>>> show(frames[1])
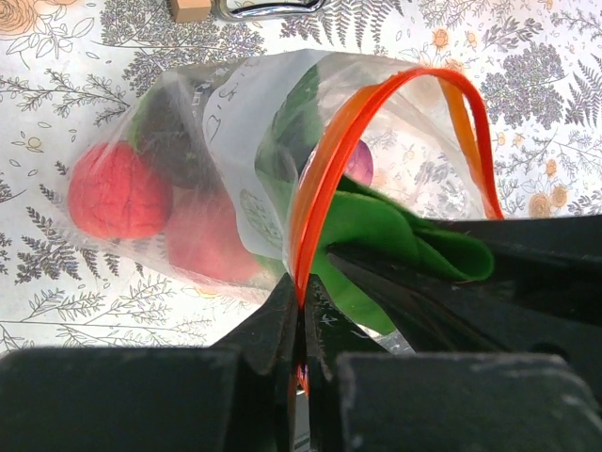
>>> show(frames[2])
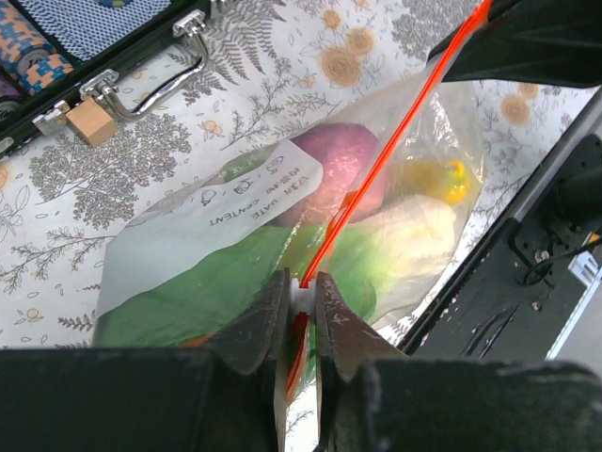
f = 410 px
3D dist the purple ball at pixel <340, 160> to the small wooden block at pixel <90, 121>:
24.1 cm.
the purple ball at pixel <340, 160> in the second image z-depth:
18.1 cm.
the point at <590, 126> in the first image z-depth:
53.1 cm.
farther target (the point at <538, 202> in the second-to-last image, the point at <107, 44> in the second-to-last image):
The point at <538, 202> in the second-to-last image.
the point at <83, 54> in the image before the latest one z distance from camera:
29.9 cm.
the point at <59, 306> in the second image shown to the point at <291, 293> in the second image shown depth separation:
19.4 cm.
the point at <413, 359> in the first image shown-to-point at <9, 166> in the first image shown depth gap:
24.8 cm.
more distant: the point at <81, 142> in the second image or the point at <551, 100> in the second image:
The point at <551, 100> in the second image.
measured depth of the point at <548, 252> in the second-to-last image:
11.0 cm.
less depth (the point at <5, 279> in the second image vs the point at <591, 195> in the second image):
The point at <5, 279> in the second image.
